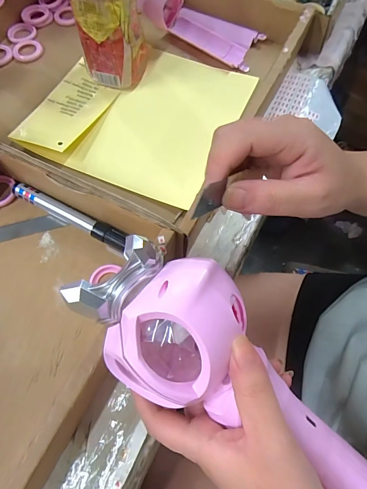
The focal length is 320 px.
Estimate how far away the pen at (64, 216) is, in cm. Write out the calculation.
Edge pixels: (14, 185), (124, 243)
Actual size parallel to the image plane ~ 12.4 cm
Size in the image = sqrt((124 - 14)**2 + (243 - 185)**2) = 124 px
Depth = focal length * actual size / size in the image = 320 * 12.4 / 124 = 32.0 cm
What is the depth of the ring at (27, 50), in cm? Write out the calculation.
Edge pixels: (12, 50), (43, 50)
Actual size parallel to the image plane ~ 4.1 cm
Size in the image = 43 - 12 = 31 px
Depth = focal length * actual size / size in the image = 320 * 4.1 / 31 = 42.3 cm
